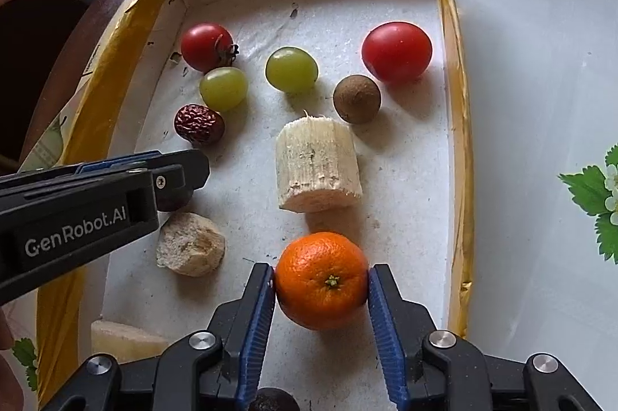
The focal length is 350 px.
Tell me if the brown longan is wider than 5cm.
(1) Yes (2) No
(2) No
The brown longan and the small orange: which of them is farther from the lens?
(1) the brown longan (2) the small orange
(1) the brown longan
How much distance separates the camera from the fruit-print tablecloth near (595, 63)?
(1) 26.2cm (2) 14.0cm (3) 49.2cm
(2) 14.0cm
